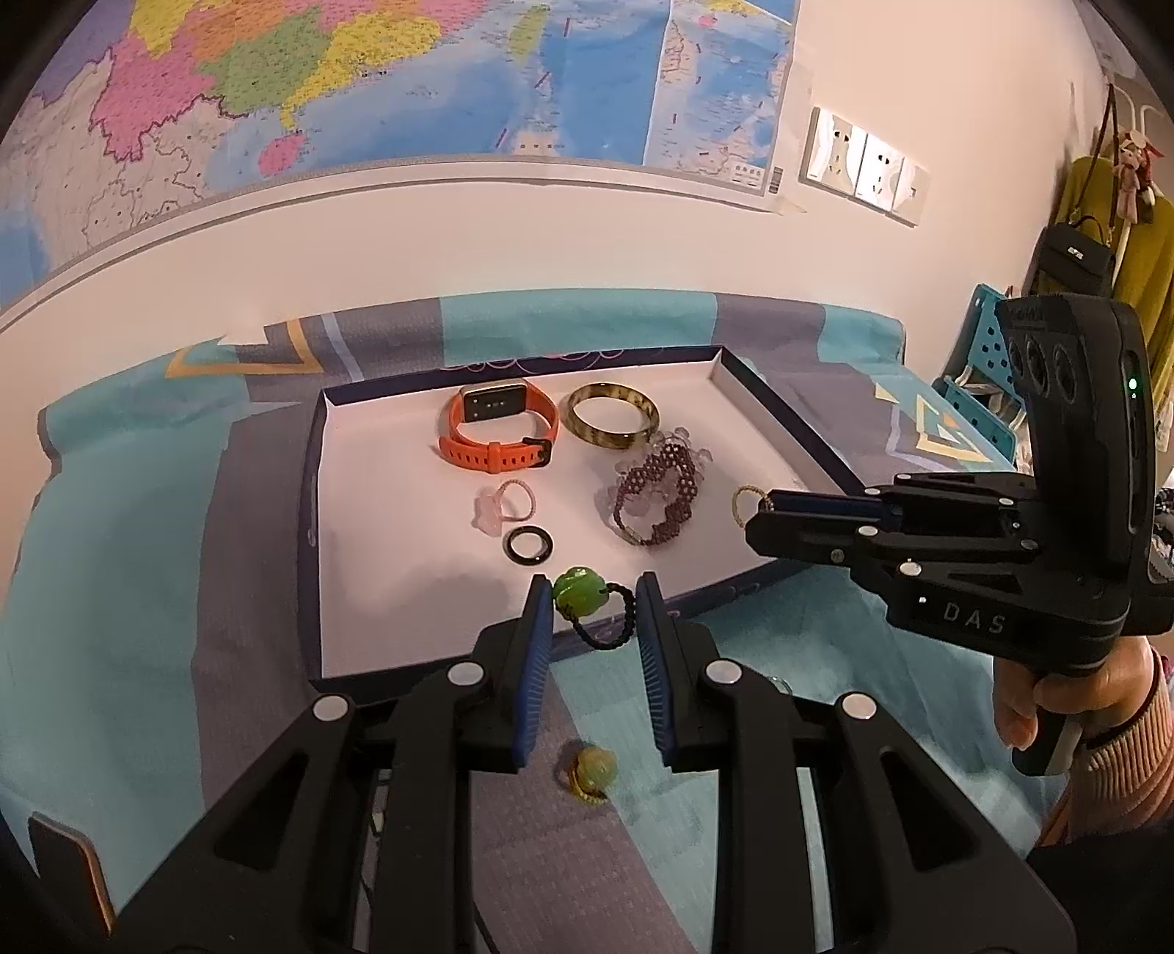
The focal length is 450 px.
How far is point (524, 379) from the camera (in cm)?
27.5
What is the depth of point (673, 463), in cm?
25.5
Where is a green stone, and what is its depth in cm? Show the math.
Position in the image: (580, 591)
Edges: (564, 572), (593, 613)
Size in the image = sqrt((593 - 564)^2 + (613 - 572)^2) = 50 px
Physical size: about 1.4 cm
Distance from the camera = focal length * physical size / size in the image = 450 * 1.4 / 50 = 12.6 cm
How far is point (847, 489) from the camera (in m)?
0.250
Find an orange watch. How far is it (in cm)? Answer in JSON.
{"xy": [503, 398], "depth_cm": 27.3}
